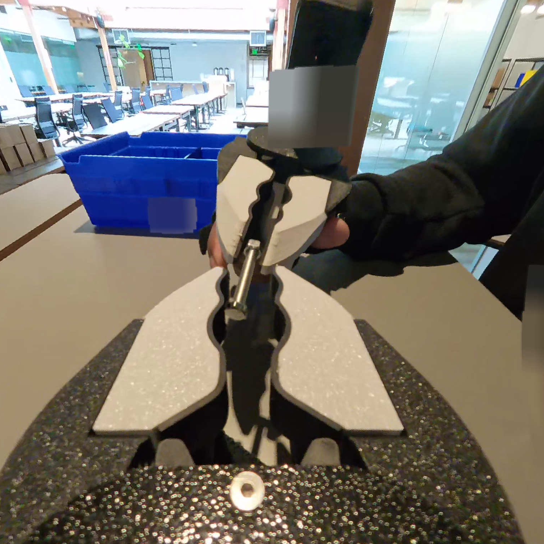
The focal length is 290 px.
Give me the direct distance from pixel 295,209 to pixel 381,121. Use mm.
Best guess: 4825 millimeters.
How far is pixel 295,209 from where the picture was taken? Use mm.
I'd say 170 millimeters.
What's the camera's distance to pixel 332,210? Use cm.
Estimated at 18.0 centimeters.
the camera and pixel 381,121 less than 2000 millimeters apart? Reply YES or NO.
NO.
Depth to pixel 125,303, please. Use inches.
Maybe 11.2 inches.
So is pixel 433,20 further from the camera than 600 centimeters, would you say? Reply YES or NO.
NO.
